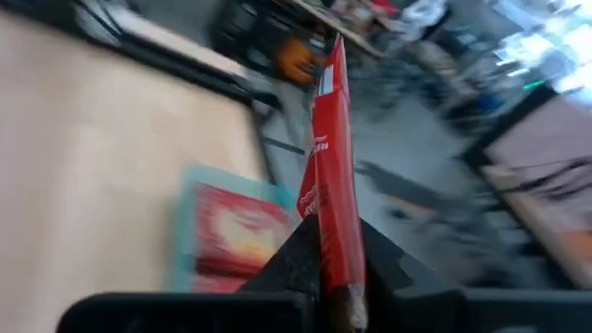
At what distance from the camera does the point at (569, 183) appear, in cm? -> Approximately 241.0 cm.
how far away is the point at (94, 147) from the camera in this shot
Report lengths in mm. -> The point at (94, 147) sits about 414 mm away.
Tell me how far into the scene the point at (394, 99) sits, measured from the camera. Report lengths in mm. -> Maybe 4231 mm.
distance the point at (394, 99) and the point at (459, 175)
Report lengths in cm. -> Around 128.7 cm, point to point.
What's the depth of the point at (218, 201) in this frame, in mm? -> 415 mm from the camera.
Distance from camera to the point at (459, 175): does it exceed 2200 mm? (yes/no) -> Yes.
